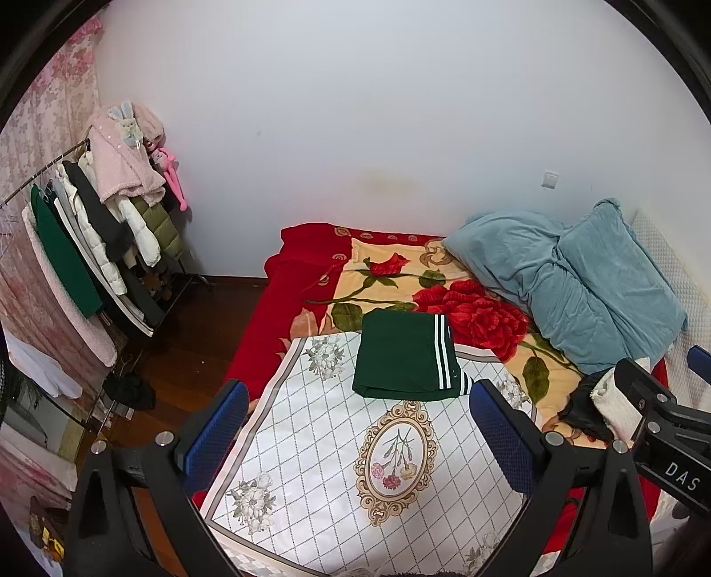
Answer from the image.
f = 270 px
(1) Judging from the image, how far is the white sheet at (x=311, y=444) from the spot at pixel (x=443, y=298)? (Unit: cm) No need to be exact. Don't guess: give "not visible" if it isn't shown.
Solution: 76 cm
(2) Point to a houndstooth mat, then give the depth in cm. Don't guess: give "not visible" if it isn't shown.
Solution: not visible
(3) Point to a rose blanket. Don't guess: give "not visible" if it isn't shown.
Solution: (x=400, y=284)
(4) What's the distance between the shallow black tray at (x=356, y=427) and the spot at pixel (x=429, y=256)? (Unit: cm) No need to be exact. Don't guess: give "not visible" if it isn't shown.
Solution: not visible
